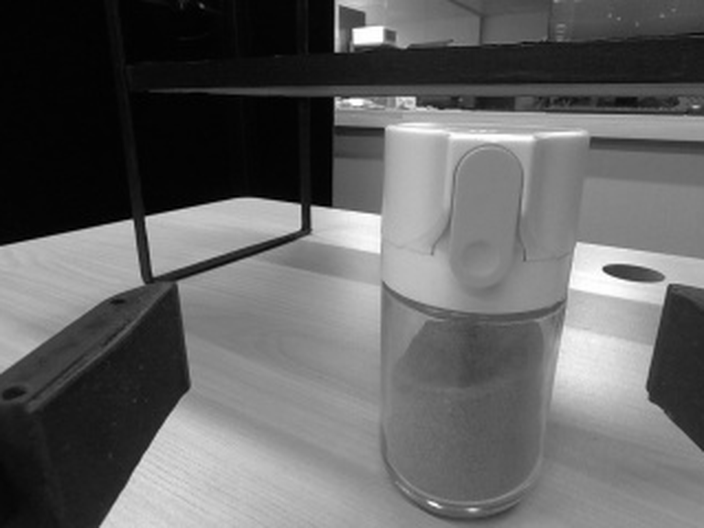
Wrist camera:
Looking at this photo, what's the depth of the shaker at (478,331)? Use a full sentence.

Seen from the camera, the shaker at (478,331) lies at a depth of 6.6 in.

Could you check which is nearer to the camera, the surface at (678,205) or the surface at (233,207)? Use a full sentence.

Between the surface at (233,207) and the surface at (678,205), the nearer to the camera turns out to be the surface at (233,207).

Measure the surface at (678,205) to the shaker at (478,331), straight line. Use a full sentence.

The straight-line distance between the surface at (678,205) and the shaker at (478,331) is 66.6 in.

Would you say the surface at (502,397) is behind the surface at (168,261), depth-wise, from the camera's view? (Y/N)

N

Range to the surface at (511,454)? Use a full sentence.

The distance between the lens and the surface at (511,454) is 7.4 in.

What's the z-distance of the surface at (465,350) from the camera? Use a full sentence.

Relative to the camera, the surface at (465,350) sits at a depth of 6.8 in.

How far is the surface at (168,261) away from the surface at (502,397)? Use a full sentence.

The distance separating the surface at (168,261) and the surface at (502,397) is roughly 16.7 in.

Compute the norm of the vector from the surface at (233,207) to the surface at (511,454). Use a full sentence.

The distance of the surface at (233,207) from the surface at (511,454) is about 26.0 in.

